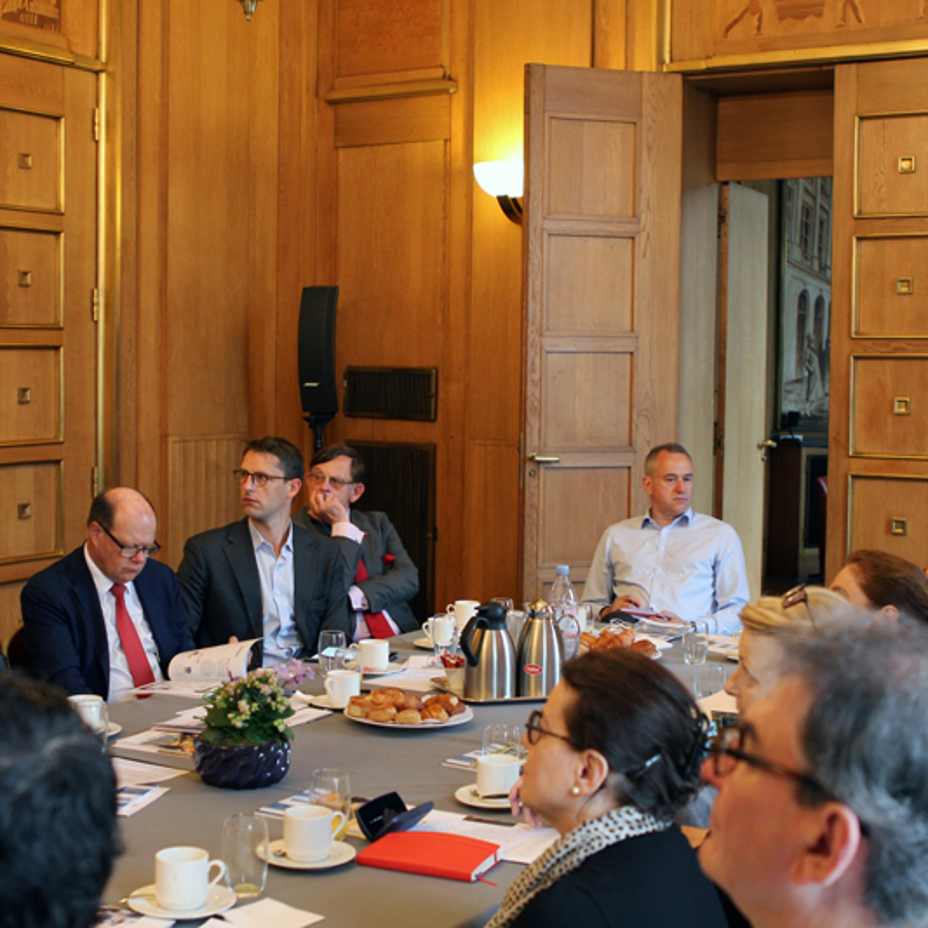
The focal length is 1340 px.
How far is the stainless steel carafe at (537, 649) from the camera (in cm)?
346.7
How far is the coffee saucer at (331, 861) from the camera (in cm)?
222.9
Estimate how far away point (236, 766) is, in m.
2.590
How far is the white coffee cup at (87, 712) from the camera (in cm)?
287.1
